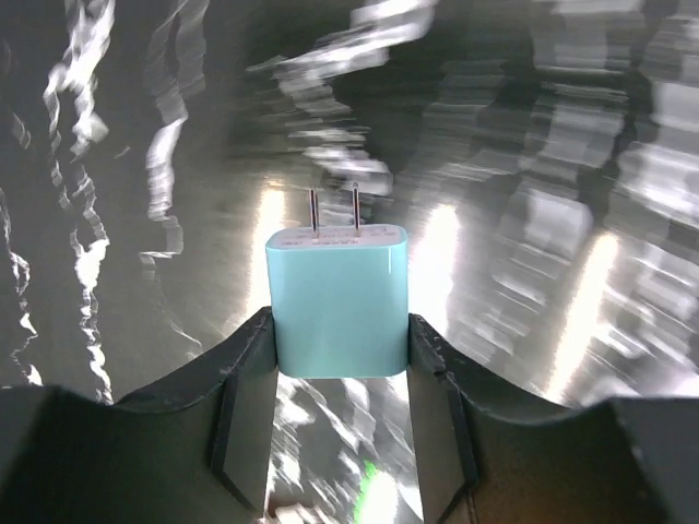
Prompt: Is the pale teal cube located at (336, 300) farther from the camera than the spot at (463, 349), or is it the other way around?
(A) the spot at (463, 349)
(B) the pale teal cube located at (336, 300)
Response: A

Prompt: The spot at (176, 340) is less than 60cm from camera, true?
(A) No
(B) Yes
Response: B

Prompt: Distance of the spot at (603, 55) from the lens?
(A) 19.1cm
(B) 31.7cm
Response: A

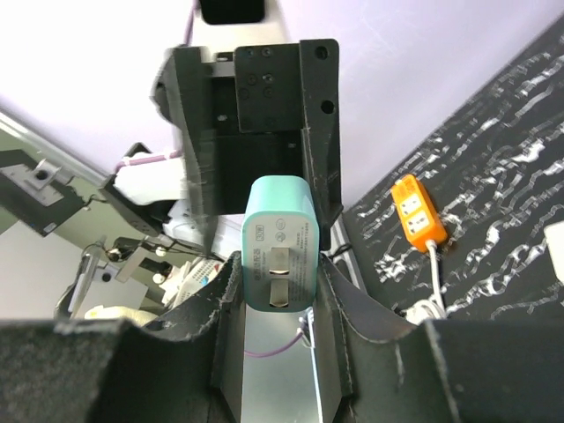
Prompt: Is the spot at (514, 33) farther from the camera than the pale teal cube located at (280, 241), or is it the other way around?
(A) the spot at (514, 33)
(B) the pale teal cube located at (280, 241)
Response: A

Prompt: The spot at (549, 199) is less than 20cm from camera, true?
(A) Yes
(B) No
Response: B

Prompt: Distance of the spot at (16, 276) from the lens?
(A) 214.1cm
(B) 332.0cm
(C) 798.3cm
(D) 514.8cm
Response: A

